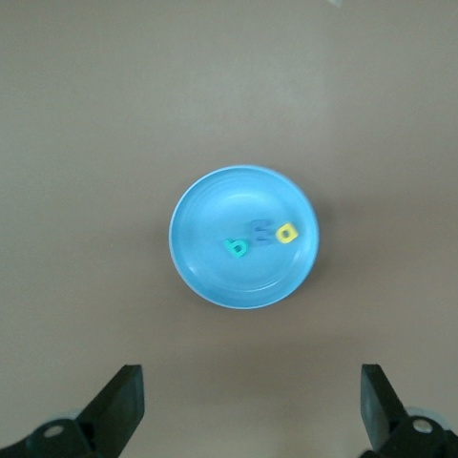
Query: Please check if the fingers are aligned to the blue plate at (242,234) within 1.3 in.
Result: no
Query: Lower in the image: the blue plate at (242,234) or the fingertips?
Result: the fingertips
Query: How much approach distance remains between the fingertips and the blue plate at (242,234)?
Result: approximately 13.8 in
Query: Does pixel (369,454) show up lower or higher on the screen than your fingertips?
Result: lower
